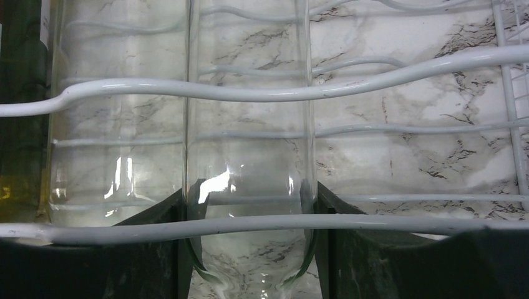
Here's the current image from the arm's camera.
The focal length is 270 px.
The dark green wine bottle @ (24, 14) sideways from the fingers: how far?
left 5.3 inches
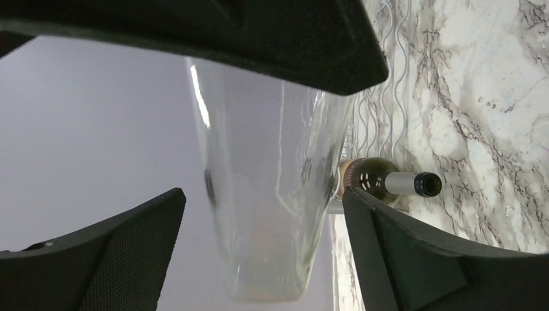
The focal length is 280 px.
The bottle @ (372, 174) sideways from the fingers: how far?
right 5.7 inches
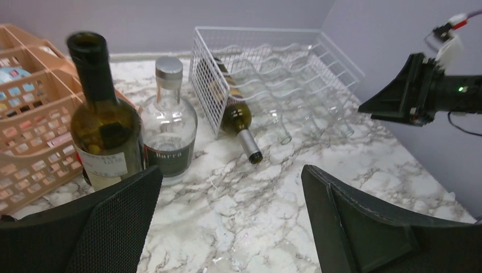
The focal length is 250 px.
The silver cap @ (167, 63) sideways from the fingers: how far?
left 3.3 inches
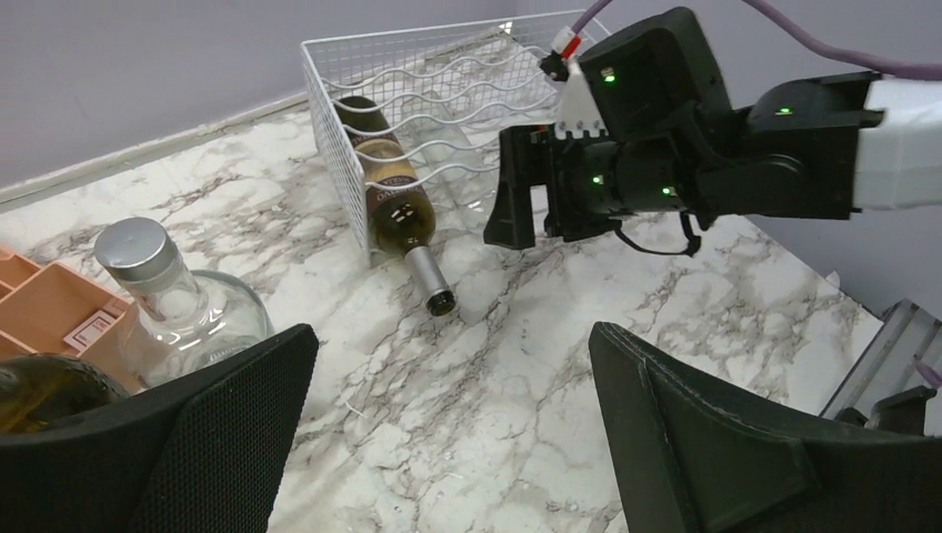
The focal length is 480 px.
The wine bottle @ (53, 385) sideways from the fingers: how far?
left 7.5 inches
